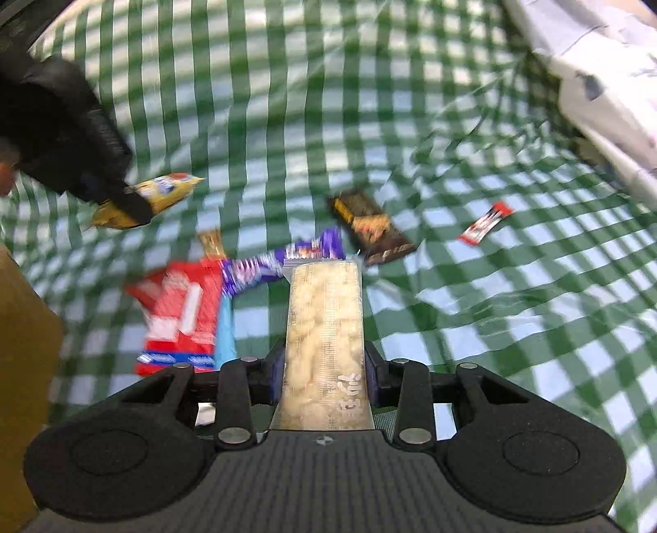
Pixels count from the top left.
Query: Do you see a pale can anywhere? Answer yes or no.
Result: No
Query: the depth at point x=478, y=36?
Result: 39.3 cm
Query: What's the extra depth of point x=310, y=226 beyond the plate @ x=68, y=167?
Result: This photo doesn't show any plate.
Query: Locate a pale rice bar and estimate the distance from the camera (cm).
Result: x=325, y=328, 13.6 cm
